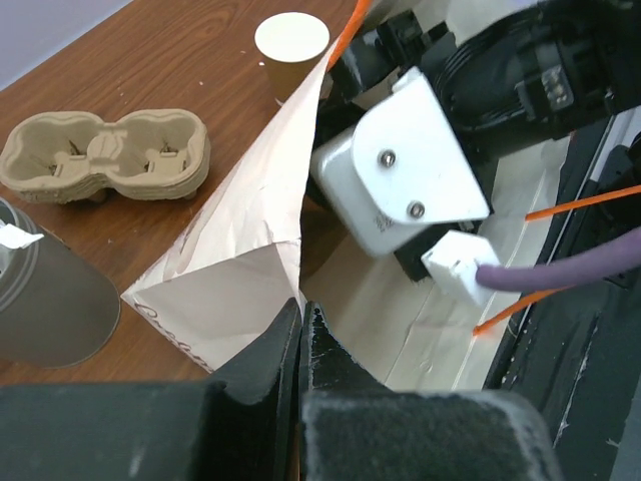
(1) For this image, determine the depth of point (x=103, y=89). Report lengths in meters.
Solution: That's 0.547 meters.
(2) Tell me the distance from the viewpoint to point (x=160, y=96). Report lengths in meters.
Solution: Roughly 0.544 meters.
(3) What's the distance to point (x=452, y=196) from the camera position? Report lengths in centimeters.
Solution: Around 12.8 centimeters.
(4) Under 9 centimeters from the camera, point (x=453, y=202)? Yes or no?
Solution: no
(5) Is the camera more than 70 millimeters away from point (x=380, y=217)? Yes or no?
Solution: yes
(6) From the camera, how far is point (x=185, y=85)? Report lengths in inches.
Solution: About 21.8 inches from the camera.
